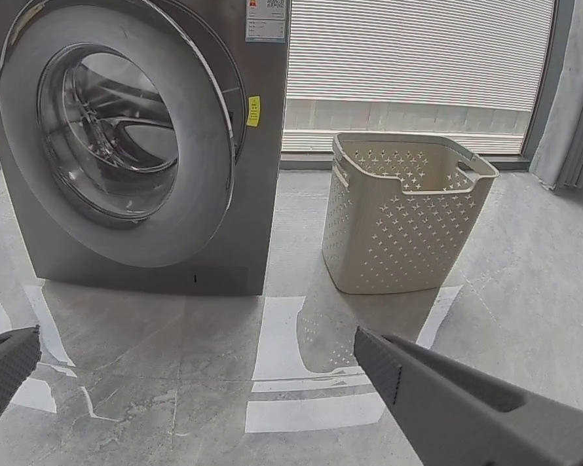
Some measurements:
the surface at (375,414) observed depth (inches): 26.2
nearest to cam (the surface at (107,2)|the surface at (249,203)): surface at (107,2)
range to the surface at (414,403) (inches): 3.6
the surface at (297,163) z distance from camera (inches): 57.3
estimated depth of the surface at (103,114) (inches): 20.8
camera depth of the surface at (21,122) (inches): 18.8
